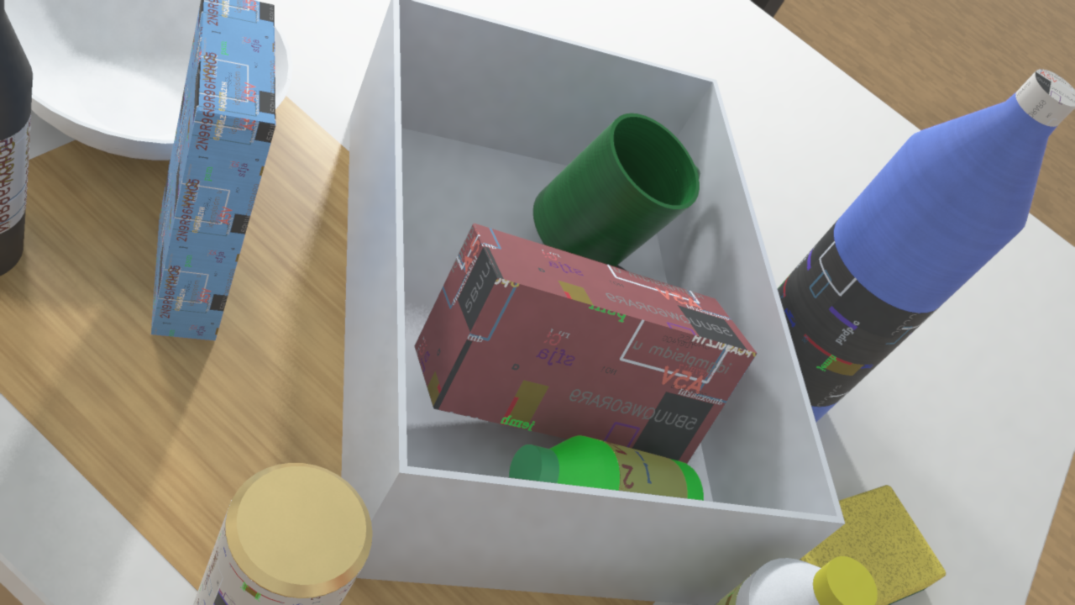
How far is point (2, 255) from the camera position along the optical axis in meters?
0.628

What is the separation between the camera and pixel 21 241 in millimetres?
642

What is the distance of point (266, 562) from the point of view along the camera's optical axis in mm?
467

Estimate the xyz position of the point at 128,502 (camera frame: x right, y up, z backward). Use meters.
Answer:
(-0.222, -0.108, -0.587)

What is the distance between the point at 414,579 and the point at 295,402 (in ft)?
0.437

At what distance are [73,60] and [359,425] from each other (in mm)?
354

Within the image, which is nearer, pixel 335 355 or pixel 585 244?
pixel 335 355

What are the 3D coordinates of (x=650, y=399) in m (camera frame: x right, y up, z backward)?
(0.071, -0.061, -0.676)

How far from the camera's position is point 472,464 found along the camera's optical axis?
683 millimetres

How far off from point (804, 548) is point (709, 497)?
4.49 inches

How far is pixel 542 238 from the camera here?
77.5 centimetres

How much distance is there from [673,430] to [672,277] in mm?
185

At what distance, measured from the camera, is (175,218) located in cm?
57.8

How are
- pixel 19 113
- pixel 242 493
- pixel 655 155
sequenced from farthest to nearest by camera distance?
pixel 655 155, pixel 19 113, pixel 242 493

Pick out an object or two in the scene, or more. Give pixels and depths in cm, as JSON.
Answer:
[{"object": "mug", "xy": [610, 200], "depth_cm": 72.7}, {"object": "box", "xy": [578, 348], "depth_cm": 64.0}]

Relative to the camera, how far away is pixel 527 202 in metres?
0.851

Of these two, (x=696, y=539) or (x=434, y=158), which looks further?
(x=434, y=158)

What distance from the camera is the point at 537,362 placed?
637 mm
